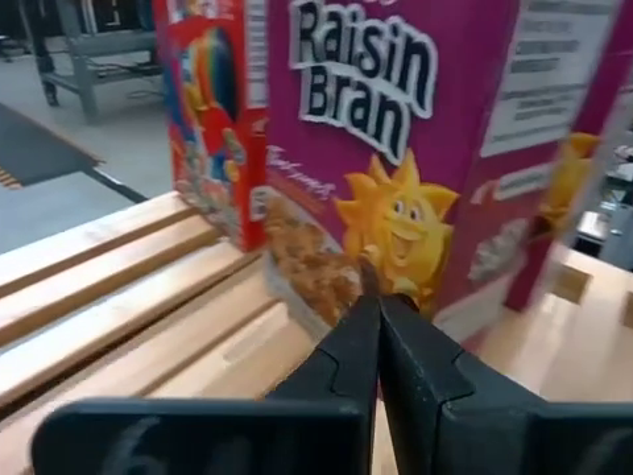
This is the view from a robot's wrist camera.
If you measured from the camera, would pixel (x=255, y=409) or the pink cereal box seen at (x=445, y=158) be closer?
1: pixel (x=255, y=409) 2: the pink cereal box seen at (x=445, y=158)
1: pixel (x=255, y=409)
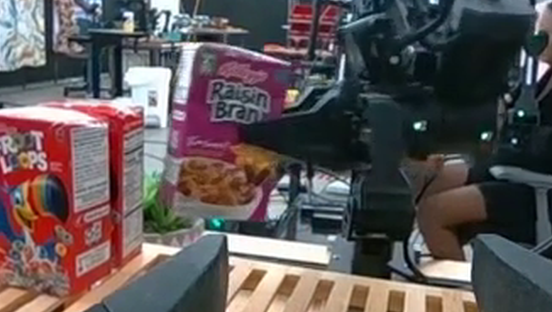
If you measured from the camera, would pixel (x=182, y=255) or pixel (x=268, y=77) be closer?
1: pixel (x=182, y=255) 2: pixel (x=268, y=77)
1: pixel (x=182, y=255)
